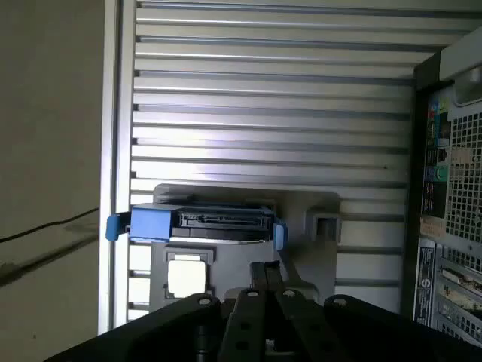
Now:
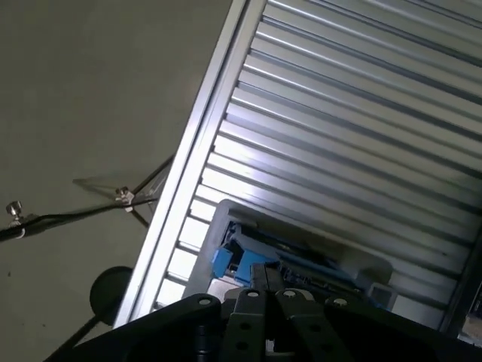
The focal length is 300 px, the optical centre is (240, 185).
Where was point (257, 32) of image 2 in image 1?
[138, 18]
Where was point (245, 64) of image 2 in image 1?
[136, 52]
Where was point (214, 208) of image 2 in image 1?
[152, 196]
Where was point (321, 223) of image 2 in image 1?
[261, 177]
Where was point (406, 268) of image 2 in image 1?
[354, 192]
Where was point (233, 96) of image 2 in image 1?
[137, 86]
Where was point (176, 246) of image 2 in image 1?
[133, 244]
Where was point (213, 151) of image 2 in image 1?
[135, 144]
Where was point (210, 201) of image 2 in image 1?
[147, 191]
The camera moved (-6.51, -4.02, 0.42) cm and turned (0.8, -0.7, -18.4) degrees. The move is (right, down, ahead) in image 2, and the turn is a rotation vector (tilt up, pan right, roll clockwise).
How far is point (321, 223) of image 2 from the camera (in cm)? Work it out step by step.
Match in image 1: (261, 177)
Lens distortion: small
With the camera's turn undone = (261, 177) rotated by (-0.8, 0.7, 18.4) degrees = (265, 189)
Shift in x = 265 − 321 = -56 px
Pixels from centre = 265 − 240 = 25 px
Depth = (focal length × move right − pixels from centre × move ahead) ÷ shift = (300 × (-6.51) − 25 × 0.42) ÷ (-56) = (-1953 − 10.5) ÷ (-56) = -1963.5 ÷ (-56) = 35.1 cm
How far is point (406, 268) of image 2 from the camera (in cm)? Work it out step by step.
Match in image 1: (354, 192)
Lens distortion: small
With the camera's turn undone = (354, 192) rotated by (-0.8, 0.7, 18.4) degrees = (350, 233)
Shift in x = 350 − 406 = -56 px
Pixels from centre = 350 − 240 = 110 px
Depth = (focal length × move right − pixels from centre × move ahead) ÷ shift = (300 × (-6.51) − 110 × 0.42) ÷ (-56) = (-1953 − 46.2) ÷ (-56) = -1999.2 ÷ (-56) = 35.7 cm
